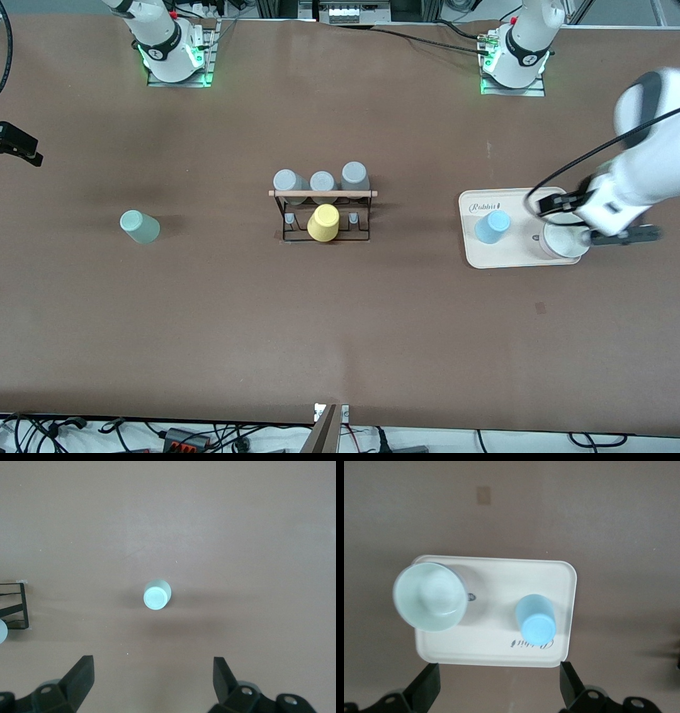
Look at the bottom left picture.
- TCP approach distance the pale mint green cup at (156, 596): 12 in
